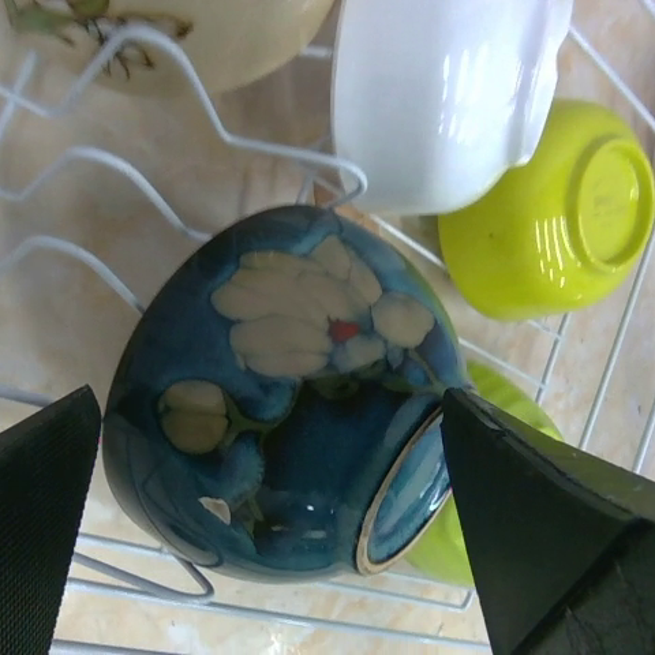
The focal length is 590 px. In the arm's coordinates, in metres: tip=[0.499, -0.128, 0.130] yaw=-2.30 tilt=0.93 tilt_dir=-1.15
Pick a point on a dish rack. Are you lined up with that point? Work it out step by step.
Dish rack: pixel (120, 546)
Spot straight below the gripper: (268, 404)
Offset right in the picture ≈ -0.011 m
Offset up in the picture ≈ -0.077 m
Picture right, in the arm's axes = (cos(yaw), sin(yaw)) = (cos(-2.30), sin(-2.30)) = (-0.666, -0.746)
Picture up, in the arm's axes = (-sin(yaw), cos(yaw)) = (0.746, -0.666)
Move = offset right × picture right + offset up × picture up = -0.011 × (-0.666, -0.746) + (-0.077) × (0.746, -0.666) = (-0.050, 0.059) m
Target = tip + move = (0.499, -0.128) + (-0.050, 0.059) = (0.449, -0.069) m
Distance to move = √((-0.050)² + 0.059²) = 0.077 m
Lined up (within 0.02 m)? 0.077 ≥ 0.02, so no
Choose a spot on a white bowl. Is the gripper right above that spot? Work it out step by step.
White bowl: pixel (445, 64)
Spot straight below the gripper: (268, 404)
Offset right in the picture ≈ 0.053 m
Offset up in the picture ≈ 0.092 m
Picture right, in the arm's axes = (cos(yaw), sin(yaw)) = (cos(-2.30), sin(-2.30)) = (-0.666, -0.746)
Picture up, in the arm's axes = (-sin(yaw), cos(yaw)) = (0.746, -0.666)
Move = offset right × picture right + offset up × picture up = 0.053 × (-0.666, -0.746) + 0.092 × (0.746, -0.666) = (0.033, -0.101) m
Target = tip + move = (0.499, -0.128) + (0.033, -0.101) = (0.532, -0.229) m
Distance to move = √(0.033² + (-0.101)²) = 0.106 m
Lined up (within 0.02 m)? 0.106 ≥ 0.02, so no
